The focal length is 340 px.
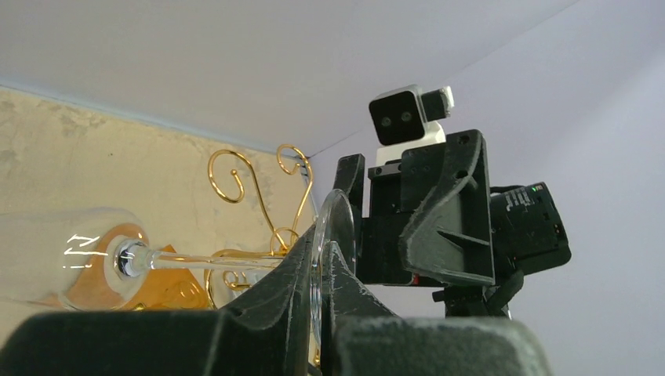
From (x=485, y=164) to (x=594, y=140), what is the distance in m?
0.655

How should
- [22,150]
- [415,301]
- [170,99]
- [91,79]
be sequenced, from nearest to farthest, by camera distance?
[22,150] < [91,79] < [170,99] < [415,301]

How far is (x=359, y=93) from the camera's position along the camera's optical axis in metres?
0.813

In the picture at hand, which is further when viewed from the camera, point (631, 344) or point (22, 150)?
point (631, 344)

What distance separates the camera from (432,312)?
84.6cm

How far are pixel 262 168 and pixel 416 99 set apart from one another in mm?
677

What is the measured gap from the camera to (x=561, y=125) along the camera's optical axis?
0.726 metres

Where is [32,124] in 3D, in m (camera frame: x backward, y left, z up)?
(-0.493, 0.451, 0.098)

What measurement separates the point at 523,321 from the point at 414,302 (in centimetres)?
25.2

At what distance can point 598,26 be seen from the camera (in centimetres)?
70.1

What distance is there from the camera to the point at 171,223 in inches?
23.95

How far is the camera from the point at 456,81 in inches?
33.85

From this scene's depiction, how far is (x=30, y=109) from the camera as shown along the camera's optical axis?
50.0cm

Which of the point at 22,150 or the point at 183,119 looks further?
the point at 183,119

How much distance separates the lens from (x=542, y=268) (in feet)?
0.942

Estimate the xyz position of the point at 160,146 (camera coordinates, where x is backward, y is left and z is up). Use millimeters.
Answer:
(-658, 349, 87)

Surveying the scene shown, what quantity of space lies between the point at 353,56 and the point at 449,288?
51.3 centimetres
